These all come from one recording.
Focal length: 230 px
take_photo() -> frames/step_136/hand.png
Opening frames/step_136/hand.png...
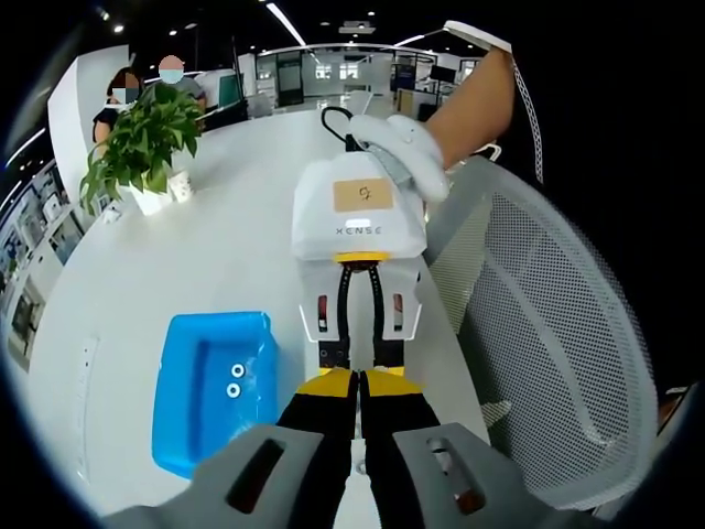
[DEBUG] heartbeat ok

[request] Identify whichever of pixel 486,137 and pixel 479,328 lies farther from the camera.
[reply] Pixel 479,328
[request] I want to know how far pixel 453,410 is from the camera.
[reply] About 7.2 in
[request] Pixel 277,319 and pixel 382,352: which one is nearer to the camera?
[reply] Pixel 382,352
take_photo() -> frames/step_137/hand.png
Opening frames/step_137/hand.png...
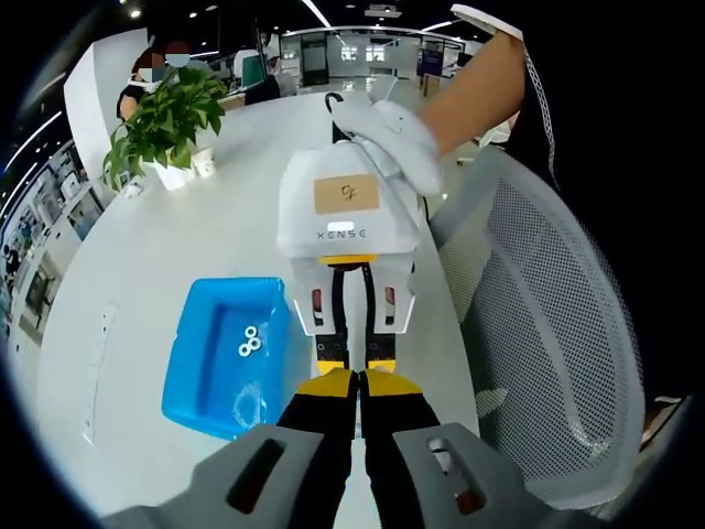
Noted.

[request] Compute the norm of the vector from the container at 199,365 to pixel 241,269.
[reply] About 5.9 in
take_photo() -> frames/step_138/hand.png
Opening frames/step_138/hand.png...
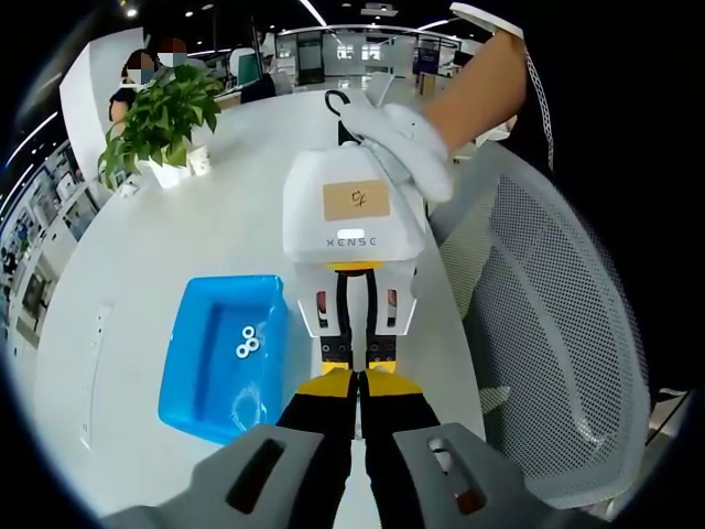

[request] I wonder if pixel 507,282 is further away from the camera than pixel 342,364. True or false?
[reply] True
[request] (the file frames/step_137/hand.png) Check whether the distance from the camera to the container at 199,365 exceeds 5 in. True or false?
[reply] True
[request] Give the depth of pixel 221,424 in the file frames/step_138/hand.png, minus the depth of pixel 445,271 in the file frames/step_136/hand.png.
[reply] -6.8 in
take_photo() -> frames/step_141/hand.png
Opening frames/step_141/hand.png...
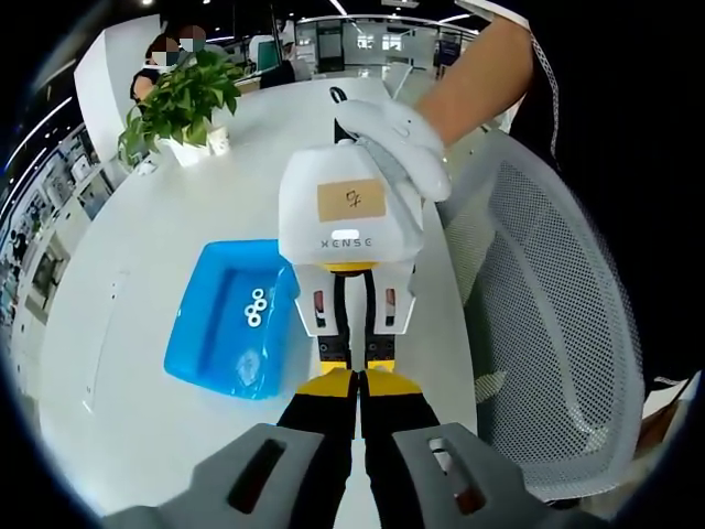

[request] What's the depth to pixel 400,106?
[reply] About 3.0 in
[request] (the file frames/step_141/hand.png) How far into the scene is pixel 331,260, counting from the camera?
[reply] About 3.6 in
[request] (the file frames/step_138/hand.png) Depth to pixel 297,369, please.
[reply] About 8.4 in
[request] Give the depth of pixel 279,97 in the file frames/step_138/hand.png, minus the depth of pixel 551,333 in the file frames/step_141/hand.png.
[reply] 41.2 in
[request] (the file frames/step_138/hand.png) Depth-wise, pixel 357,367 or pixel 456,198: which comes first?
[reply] Pixel 357,367
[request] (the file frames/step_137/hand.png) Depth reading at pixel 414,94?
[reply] About 157.7 in
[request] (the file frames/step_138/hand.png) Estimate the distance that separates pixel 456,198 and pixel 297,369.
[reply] About 12.4 in
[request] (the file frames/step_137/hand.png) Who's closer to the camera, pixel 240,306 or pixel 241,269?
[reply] Pixel 240,306
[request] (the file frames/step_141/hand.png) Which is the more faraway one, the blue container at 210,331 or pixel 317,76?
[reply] Pixel 317,76
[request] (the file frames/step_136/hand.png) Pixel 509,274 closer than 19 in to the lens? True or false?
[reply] True
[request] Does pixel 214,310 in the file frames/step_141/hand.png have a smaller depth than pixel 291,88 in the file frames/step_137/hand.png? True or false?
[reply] True
